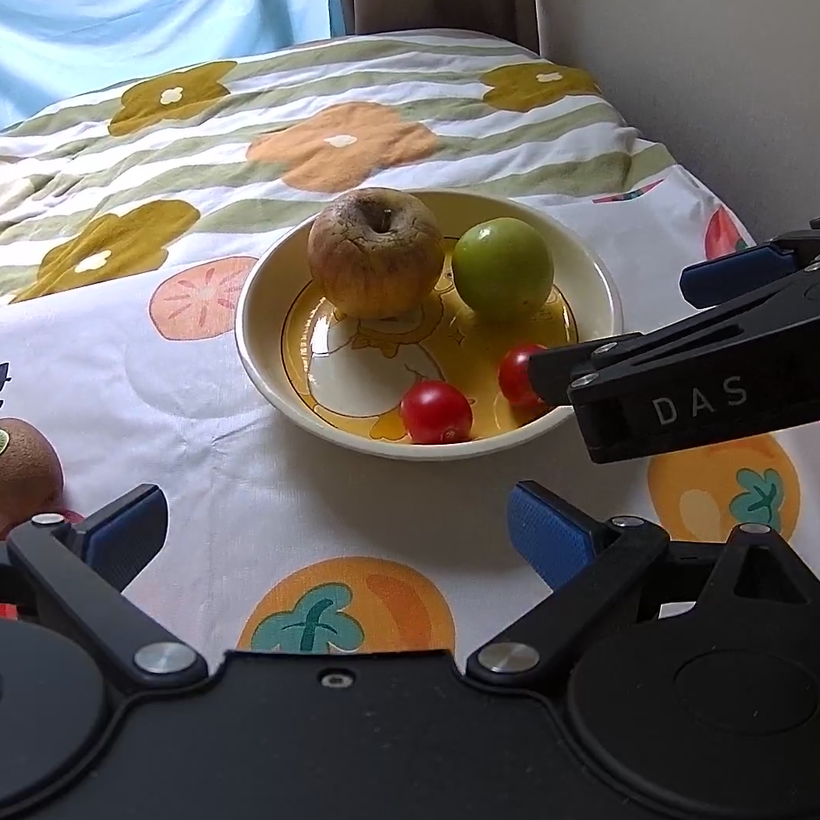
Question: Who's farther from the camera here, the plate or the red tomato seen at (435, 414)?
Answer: the plate

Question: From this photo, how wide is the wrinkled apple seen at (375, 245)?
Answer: 69 millimetres

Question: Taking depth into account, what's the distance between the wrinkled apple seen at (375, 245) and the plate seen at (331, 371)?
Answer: 70 millimetres

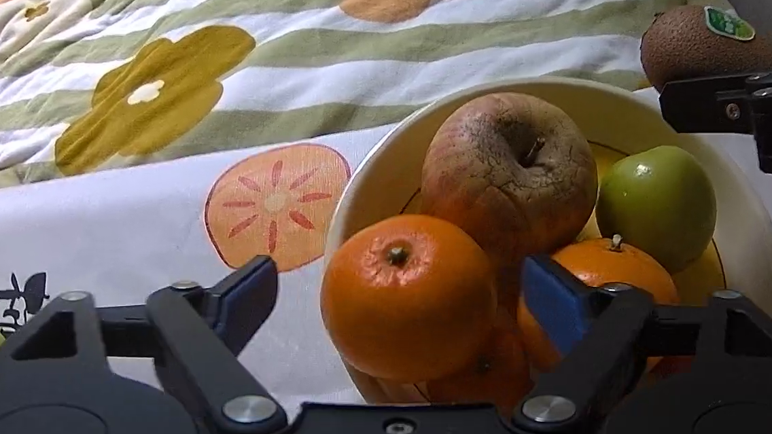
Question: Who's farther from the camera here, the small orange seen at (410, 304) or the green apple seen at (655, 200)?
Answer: the green apple

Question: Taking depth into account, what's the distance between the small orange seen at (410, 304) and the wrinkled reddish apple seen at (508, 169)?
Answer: 66 millimetres

